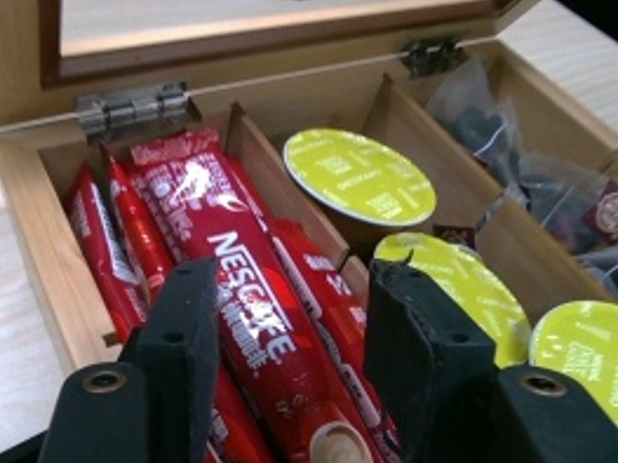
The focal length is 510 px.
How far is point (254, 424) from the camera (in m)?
0.118
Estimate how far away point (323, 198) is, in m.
0.152
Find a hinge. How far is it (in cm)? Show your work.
Pixel: (113, 111)
Endpoints: (80, 119), (186, 98)
Apparent size = sqrt((186 - 80)^2 + (119 - 98)^2) = 108 px
True size ≈ 3.6 cm
Depth = focal length * true size / apparent size = 510 * 3.6 / 108 = 17.0 cm
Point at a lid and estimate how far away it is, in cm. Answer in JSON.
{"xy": [38, 62], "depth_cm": 13.2}
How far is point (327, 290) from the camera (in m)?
0.135
